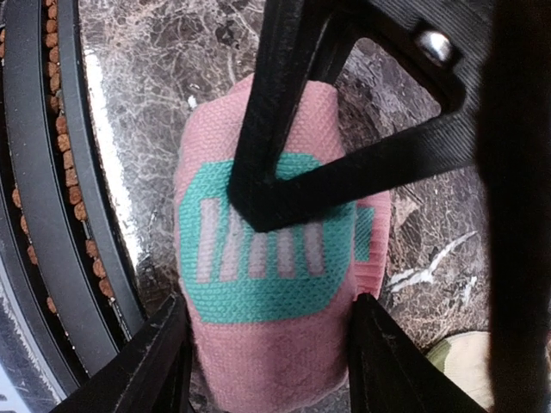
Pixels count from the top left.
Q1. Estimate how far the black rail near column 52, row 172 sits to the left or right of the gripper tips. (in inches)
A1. 3.5 inches to the left.

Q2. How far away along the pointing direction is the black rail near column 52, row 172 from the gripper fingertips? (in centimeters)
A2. Around 3.7 centimeters.

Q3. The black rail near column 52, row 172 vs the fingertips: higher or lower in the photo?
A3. Higher.

